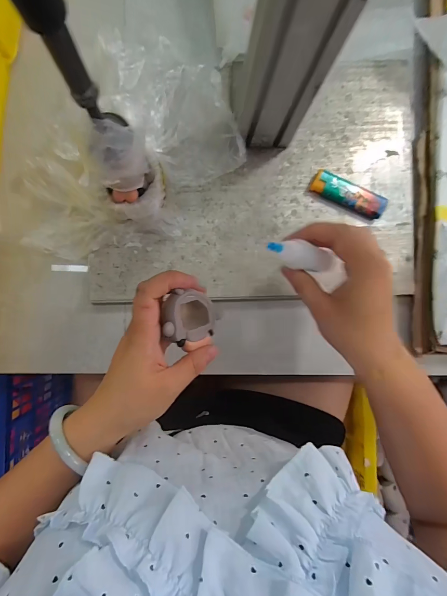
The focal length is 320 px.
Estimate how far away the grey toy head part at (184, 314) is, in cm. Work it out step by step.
Edges: (181, 288), (181, 347)
Real span ≈ 4.7 cm
Apparent span = 347 − 288 = 59 px
Distance = focal length × real span ÷ apparent span = 320 × 4.7 ÷ 59 = 25.5 cm
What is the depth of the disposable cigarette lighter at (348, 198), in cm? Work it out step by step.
Edges: (311, 178), (384, 212)
Real span ≈ 8.4 cm
Apparent span = √((384 − 311)² + (212 − 178)²) = 81 px
Distance = focal length × real span ÷ apparent span = 320 × 8.4 ÷ 81 = 33.2 cm
